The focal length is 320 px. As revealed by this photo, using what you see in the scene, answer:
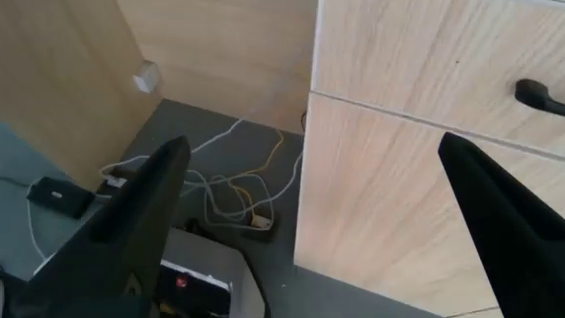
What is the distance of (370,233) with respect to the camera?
0.590 meters

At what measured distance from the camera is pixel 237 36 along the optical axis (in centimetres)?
92.0

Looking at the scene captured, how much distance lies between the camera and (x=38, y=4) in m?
0.771

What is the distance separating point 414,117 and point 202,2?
2.459 ft

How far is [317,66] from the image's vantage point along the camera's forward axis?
0.293 m

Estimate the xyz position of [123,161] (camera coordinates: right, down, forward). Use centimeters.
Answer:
(-58.0, 0.9, 120.6)

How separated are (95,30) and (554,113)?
1071 millimetres

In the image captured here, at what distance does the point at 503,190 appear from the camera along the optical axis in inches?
3.66

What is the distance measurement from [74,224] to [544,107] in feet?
4.227

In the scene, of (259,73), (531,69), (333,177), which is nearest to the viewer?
(531,69)

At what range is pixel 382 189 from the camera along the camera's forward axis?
17.82 inches

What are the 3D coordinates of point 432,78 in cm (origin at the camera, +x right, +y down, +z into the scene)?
(12.3, -6.6, 26.1)

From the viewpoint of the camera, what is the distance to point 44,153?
3.014 ft

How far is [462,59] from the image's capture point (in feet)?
0.772

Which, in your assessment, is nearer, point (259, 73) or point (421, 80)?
point (421, 80)

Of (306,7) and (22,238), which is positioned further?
(22,238)

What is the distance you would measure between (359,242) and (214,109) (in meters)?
0.839

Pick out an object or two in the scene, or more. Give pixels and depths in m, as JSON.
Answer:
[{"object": "drawers", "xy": [403, 178], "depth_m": 0.416}]
